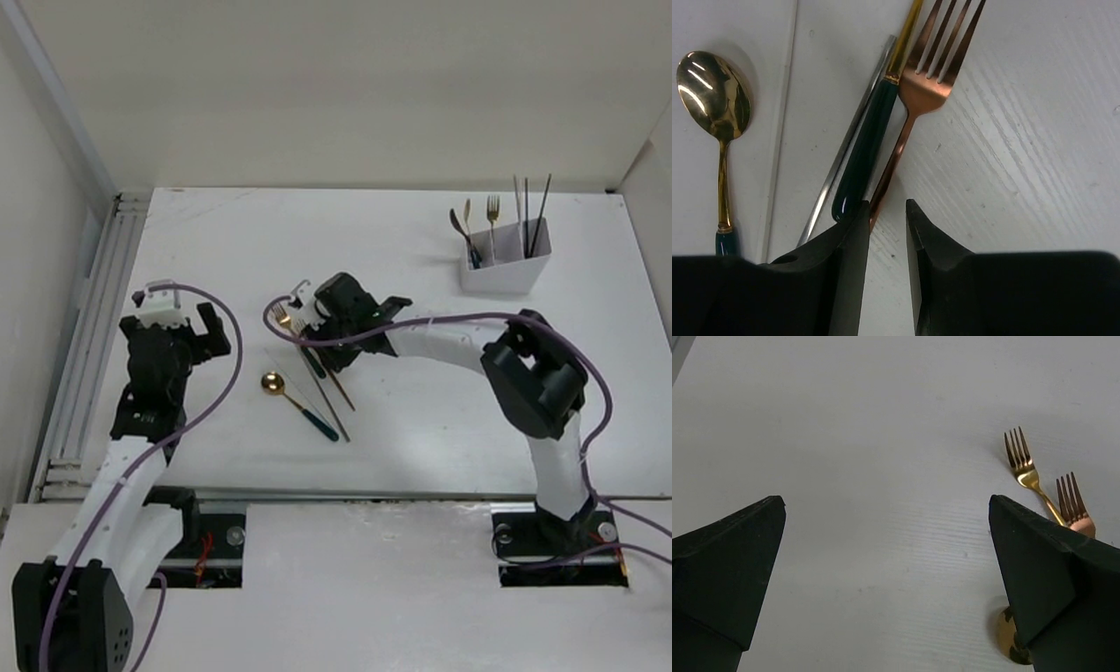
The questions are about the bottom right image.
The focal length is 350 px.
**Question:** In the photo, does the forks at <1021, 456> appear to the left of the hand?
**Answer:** Nope

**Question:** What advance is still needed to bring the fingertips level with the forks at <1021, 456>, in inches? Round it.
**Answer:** Roughly 5 inches

